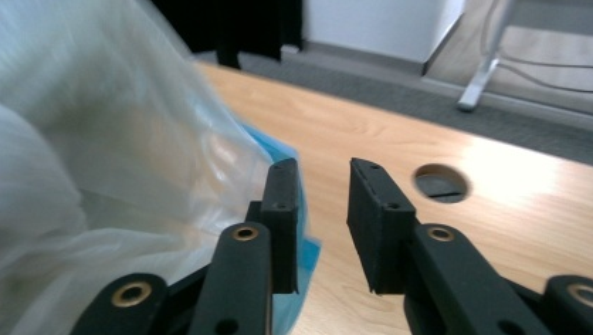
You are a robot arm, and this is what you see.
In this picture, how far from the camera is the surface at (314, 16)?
Roughly 1.687 m.

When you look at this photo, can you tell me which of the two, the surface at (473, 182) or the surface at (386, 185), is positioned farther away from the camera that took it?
The surface at (473, 182).

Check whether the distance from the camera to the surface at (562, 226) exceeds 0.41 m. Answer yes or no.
No.

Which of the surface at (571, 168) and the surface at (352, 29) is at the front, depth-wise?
The surface at (571, 168).

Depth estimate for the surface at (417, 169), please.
Roughly 0.296 m.

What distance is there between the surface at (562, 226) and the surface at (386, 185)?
Roughly 0.243 m.

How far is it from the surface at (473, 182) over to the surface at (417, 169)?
Roughly 0.049 m.

